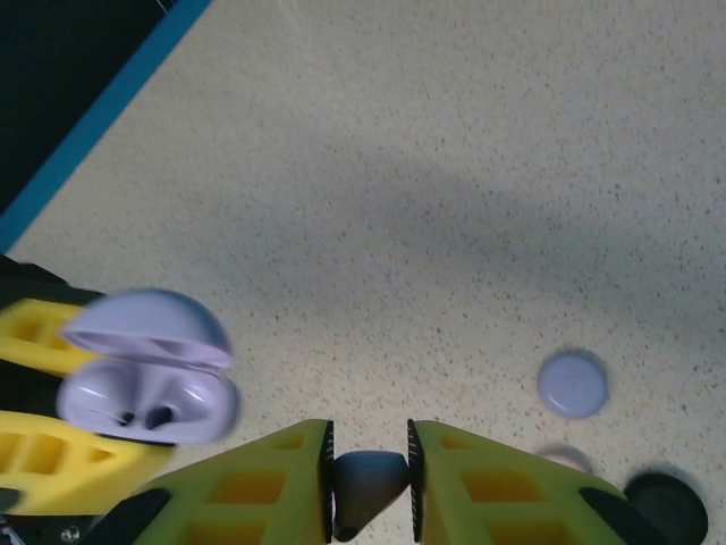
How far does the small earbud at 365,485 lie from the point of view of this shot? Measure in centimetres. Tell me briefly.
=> The small earbud at 365,485 appears at a camera distance of 8.8 cm.
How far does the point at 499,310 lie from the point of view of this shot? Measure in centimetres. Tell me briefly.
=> The point at 499,310 appears at a camera distance of 38.3 cm.
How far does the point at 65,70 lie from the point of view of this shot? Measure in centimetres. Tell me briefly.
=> The point at 65,70 appears at a camera distance of 59.9 cm.
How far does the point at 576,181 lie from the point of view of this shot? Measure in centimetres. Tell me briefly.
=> The point at 576,181 appears at a camera distance of 40.8 cm.
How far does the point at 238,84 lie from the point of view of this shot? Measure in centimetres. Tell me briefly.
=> The point at 238,84 appears at a camera distance of 56.8 cm.
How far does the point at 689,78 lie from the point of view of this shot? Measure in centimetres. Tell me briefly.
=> The point at 689,78 appears at a camera distance of 41.8 cm.
